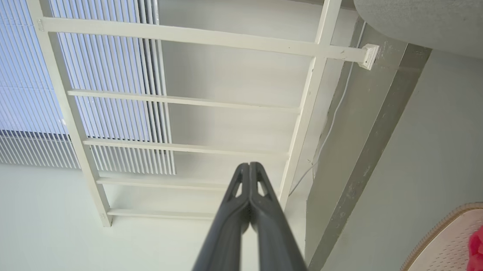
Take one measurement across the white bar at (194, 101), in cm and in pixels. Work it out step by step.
True span ≈ 82.7 cm
Opposite edges: (67, 91), (300, 110)
Span in the image = √((300 - 67)² + (110 - 91)²) = 234 px
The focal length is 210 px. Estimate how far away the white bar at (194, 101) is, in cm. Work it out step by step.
Depth = focal length · true span / span in the image = 210 · 82.7 / 234 = 74.2 cm
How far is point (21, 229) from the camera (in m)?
1.051
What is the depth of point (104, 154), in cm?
103.1
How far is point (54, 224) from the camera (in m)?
1.076
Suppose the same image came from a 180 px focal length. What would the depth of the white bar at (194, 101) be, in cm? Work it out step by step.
Depth = focal length · true span / span in the image = 180 · 82.7 / 234 = 63.6 cm
